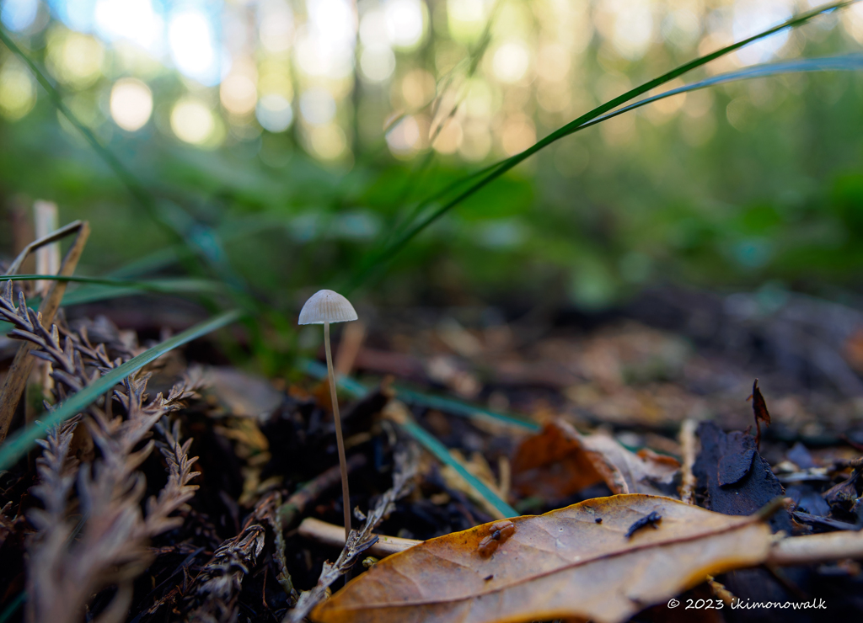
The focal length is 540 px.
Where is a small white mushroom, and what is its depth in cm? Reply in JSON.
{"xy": [324, 316], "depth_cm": 8.9}
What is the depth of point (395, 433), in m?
0.128
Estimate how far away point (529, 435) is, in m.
0.131
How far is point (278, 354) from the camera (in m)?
0.165
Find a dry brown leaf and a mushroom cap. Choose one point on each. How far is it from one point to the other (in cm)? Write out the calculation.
Dry brown leaf: at (586, 465), depth ≈ 11.4 cm
Mushroom cap: at (326, 308), depth ≈ 9.0 cm
Difference in the image plane ≈ 6.0 cm
Depth difference = 11.4 - 9.0 = 2.4 cm
Total distance = √(difference in the image plane² + depth difference²) = √(6.0² + 2.4²) = 6.5 cm
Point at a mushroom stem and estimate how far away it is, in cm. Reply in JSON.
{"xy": [337, 433], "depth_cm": 8.7}
